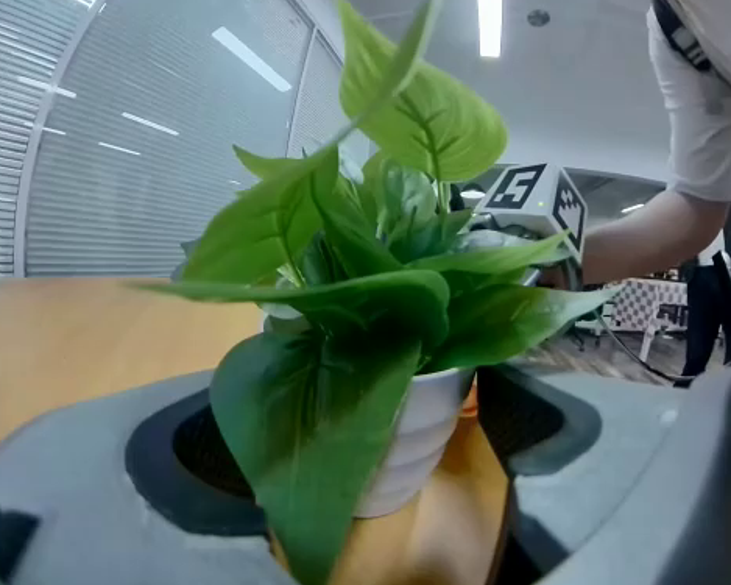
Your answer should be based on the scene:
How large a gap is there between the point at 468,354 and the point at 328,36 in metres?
2.14

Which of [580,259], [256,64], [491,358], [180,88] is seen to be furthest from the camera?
[256,64]

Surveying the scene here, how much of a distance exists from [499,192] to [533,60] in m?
3.01

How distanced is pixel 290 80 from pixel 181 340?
58.35 inches

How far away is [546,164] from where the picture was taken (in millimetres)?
153

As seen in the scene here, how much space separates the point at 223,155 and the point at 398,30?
255.6cm

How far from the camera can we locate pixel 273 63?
84.5cm

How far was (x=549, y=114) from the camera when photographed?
1778 millimetres

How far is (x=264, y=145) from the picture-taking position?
994 mm

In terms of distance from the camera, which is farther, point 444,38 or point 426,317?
point 444,38

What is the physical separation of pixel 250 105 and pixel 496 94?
2730 millimetres

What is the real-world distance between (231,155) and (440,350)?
45.54 inches

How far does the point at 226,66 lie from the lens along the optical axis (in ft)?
2.13

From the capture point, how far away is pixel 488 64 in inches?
65.39

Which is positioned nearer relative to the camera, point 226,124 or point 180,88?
point 180,88

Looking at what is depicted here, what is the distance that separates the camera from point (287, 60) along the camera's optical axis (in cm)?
91.5

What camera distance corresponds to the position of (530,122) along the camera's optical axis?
6.423 ft

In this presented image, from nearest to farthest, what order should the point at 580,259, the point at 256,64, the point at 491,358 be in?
the point at 491,358 < the point at 580,259 < the point at 256,64

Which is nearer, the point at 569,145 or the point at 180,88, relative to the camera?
the point at 180,88

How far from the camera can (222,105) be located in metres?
0.72

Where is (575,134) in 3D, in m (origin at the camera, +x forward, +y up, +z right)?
(1.781, 1.755, 2.519)

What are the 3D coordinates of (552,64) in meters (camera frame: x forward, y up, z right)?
(1.299, 2.273, 1.968)

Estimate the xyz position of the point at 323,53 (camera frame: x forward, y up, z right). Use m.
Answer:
(1.156, 1.688, -0.335)
